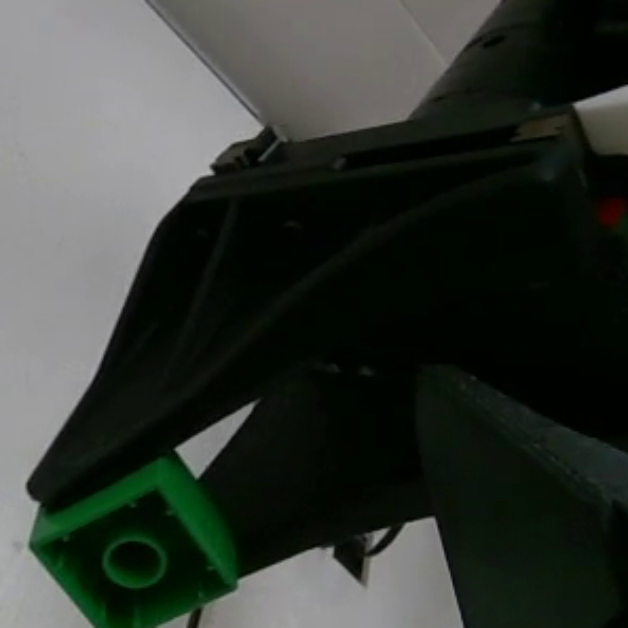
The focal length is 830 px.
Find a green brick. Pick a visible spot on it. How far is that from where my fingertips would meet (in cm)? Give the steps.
Where the fingertips would meet: pixel (163, 381), depth ≈ 14.9 cm
Green brick: pixel (140, 552), depth ≈ 17.3 cm
Forward = object depth − fingertip depth = 17.3 − 14.9 = 2.4 cm
Right of the fingertips ≈ -0.6 cm
Down from the fingertips ≈ 3.9 cm
Total distance = √(forward² + right² + down²) = √(2.4² + (-0.6)² + 3.9²) = 4.6 cm
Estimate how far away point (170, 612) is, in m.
0.17
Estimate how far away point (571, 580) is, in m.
0.09
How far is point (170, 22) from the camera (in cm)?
72.7
